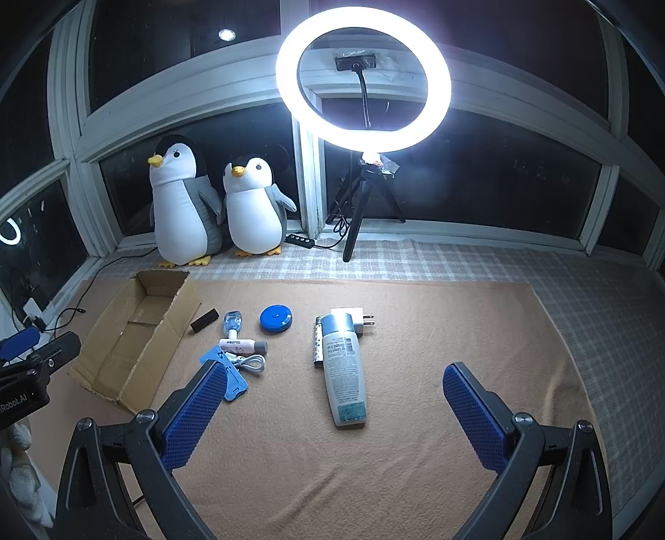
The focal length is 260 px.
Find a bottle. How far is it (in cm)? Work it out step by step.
Location: (343, 362)
Edge pixels: (324, 371), (362, 366)
Apparent span = √((362 − 324)² + (371 − 366)²) = 38 px
Physical span ≈ 4.6 cm
Distance from the camera = focal length × physical span / apparent span = 260 × 4.6 / 38 = 31.5 cm
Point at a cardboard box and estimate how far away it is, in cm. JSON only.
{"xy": [128, 349], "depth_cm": 34.0}
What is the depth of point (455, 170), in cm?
50.3
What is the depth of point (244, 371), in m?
0.33
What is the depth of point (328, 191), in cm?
55.4
